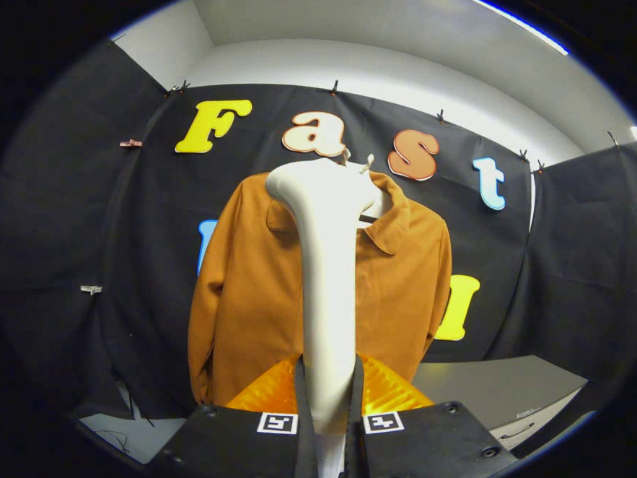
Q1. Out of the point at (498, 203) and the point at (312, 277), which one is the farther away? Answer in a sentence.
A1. That's the point at (498, 203).

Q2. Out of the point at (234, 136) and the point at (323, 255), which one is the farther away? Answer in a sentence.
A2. That's the point at (234, 136).

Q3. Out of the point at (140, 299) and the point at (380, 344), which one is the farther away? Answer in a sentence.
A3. That's the point at (140, 299).

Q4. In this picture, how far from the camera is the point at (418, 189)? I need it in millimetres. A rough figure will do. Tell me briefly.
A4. 814 mm, roughly.

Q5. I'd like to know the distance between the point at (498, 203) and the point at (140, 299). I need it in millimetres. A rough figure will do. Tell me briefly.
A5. 1541 mm

